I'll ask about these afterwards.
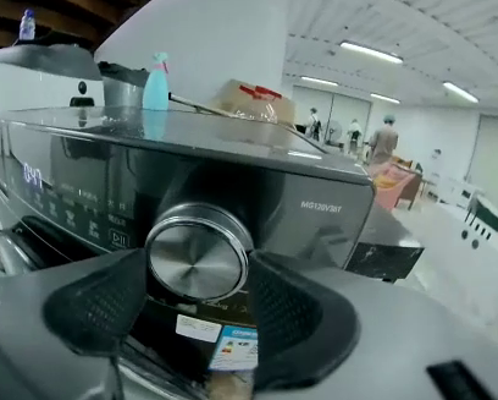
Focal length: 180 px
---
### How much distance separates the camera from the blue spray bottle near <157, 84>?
42.4 centimeters

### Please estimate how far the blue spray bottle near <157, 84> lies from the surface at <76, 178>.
48.1 centimeters

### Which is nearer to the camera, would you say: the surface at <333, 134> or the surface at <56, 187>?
the surface at <56, 187>

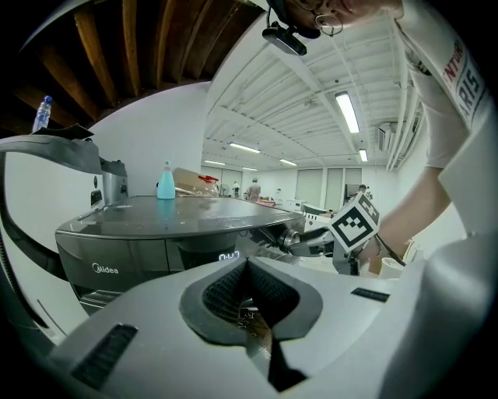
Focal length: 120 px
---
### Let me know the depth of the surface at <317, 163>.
476.5 centimeters

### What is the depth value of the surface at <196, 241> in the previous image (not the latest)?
9.4 centimeters

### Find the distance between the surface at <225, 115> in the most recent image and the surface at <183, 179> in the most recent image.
186.3 centimeters

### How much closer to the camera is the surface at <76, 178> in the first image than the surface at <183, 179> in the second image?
123.1 centimeters

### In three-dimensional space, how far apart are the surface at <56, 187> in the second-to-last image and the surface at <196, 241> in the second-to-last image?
13.2 centimeters

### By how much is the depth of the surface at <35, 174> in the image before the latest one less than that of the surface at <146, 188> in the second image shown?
106.9 centimeters

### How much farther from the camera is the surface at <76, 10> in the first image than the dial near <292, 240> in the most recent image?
23.4 centimeters

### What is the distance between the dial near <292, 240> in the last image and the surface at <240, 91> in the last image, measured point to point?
241.3 centimeters

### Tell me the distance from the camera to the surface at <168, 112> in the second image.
113.5 centimeters

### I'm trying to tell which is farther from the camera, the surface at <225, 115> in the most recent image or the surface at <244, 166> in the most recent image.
the surface at <244, 166> in the most recent image

